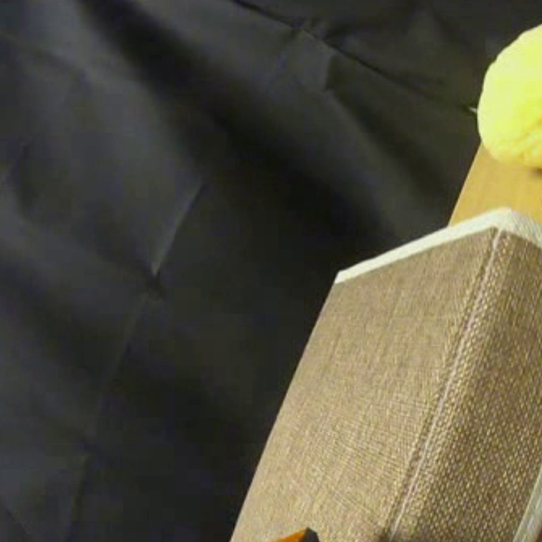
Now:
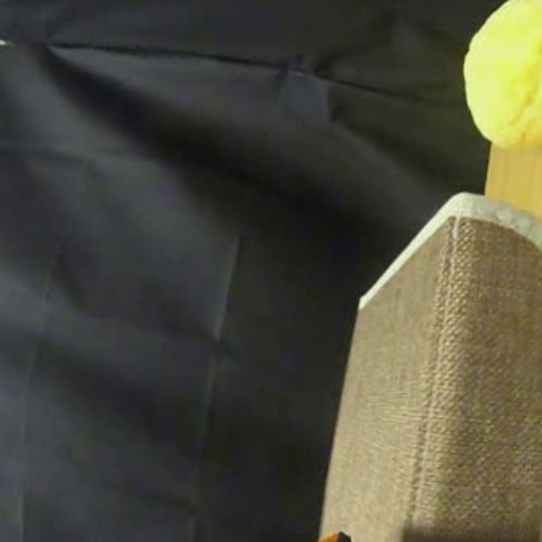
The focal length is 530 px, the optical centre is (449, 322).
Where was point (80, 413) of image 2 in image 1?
out of view
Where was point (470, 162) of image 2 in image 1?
[447, 163]
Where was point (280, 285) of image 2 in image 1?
[228, 238]
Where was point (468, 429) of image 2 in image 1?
[472, 426]
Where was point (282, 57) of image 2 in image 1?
[301, 15]
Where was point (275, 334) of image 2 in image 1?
[210, 285]
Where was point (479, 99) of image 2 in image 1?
[490, 110]
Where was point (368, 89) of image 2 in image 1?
[370, 68]
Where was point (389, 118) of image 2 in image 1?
[382, 100]
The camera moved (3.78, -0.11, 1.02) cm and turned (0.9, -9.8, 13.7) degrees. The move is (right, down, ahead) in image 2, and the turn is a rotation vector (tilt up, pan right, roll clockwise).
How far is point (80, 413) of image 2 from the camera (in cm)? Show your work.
In image 1: out of view, so can't triangulate
Depth by eye ≈ 78.1 cm
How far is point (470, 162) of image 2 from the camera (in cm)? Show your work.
In image 1: (447, 163)
Lens distortion: too large to triangulate
Depth by eye ≈ 103.4 cm
